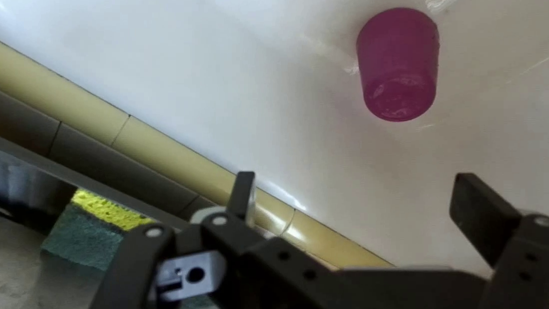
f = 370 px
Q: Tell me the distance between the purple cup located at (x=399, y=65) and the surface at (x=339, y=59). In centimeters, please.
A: The distance separating the purple cup located at (x=399, y=65) and the surface at (x=339, y=59) is roughly 9 cm.
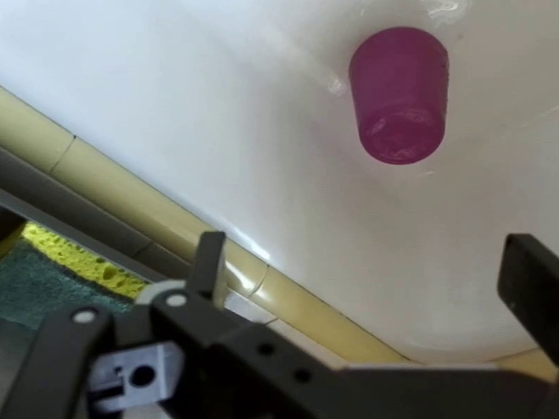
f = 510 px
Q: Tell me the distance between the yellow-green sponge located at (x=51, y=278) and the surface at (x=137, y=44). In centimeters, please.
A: The distance separating the yellow-green sponge located at (x=51, y=278) and the surface at (x=137, y=44) is roughly 16 cm.
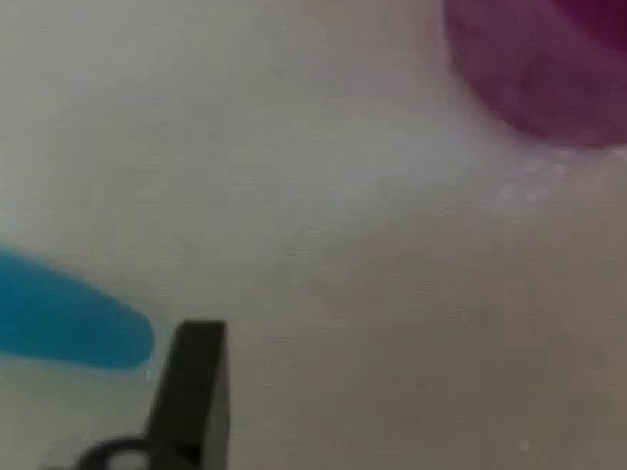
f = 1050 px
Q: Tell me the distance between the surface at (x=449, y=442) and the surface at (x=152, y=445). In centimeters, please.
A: The distance separating the surface at (x=449, y=442) and the surface at (x=152, y=445) is roughly 10 cm.
